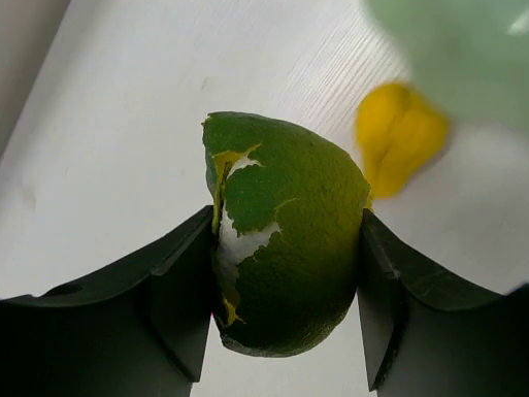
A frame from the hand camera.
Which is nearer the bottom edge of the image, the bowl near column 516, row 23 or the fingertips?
The fingertips are closer to the bottom edge than the bowl near column 516, row 23.
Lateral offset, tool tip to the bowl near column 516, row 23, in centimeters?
My estimate is 15.1 centimeters to the right.
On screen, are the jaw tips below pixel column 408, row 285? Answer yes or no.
No.
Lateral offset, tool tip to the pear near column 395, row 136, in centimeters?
My estimate is 6.6 centimeters to the right.
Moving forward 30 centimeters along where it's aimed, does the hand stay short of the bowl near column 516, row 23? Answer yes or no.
No.
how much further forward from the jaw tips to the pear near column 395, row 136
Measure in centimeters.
Around 10.3 centimeters forward.
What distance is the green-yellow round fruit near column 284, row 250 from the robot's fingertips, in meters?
Looks like 0.044 meters.
